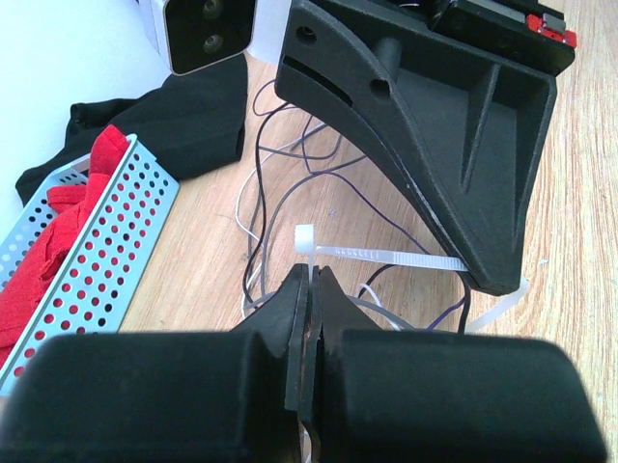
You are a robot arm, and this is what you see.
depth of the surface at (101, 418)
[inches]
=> Approx. 1.2 inches
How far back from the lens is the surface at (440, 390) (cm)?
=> Approx. 3.1 centimetres
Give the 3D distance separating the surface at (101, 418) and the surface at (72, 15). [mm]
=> Approx. 785 millimetres
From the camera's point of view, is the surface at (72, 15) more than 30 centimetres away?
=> Yes
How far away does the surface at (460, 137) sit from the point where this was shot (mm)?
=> Approx. 135 millimetres
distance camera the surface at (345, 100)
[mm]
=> Approx. 143 millimetres
